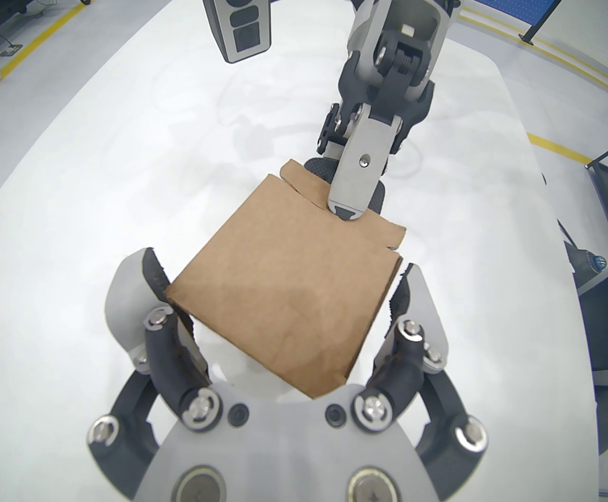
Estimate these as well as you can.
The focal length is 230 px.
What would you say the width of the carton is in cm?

7.9 centimetres

